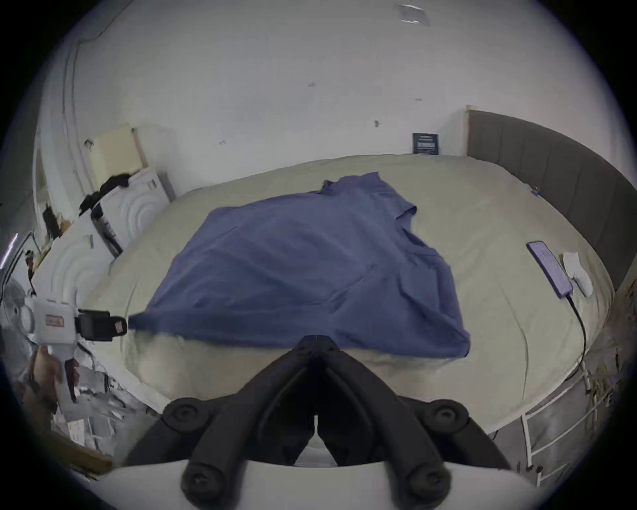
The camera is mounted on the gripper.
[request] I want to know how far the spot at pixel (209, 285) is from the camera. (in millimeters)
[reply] 328 mm
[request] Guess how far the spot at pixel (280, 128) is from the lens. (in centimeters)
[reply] 94.4 cm
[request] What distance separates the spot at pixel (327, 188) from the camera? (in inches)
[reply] 21.4 in
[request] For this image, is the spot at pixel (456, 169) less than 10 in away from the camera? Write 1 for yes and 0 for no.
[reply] 0
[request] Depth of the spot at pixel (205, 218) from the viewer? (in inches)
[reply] 24.7 in
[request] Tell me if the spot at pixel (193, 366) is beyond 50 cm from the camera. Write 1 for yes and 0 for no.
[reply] 0
